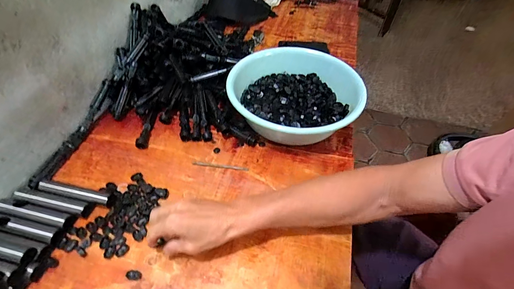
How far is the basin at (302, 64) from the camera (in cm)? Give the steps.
Edge pixels: (226, 94), (367, 94)
Actual span ≈ 33.1 cm
Apparent span = 367 - 226 = 141 px
Focal length ≈ 270 px
Depth = focal length · actual span / apparent span = 270 · 33.1 / 141 = 63.4 cm
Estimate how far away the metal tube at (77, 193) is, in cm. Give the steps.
Edge pixels: (38, 184), (107, 199)
Actual span ≈ 13.1 cm
Apparent span = √((107 - 38)² + (199 - 184)²) = 71 px
Depth = focal length · actual span / apparent span = 270 · 13.1 / 71 = 49.8 cm
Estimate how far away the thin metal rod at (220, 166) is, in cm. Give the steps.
Edge pixels: (192, 163), (248, 169)
Actual span ≈ 11.9 cm
Apparent span = √((248 - 192)² + (169 - 163)²) = 56 px
Depth = focal length · actual span / apparent span = 270 · 11.9 / 56 = 57.4 cm
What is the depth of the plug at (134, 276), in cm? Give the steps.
Edge pixels: (125, 275), (142, 275)
Actual span ≈ 2.6 cm
Apparent span = 142 - 125 = 17 px
Depth = focal length · actual span / apparent span = 270 · 2.6 / 17 = 41.3 cm
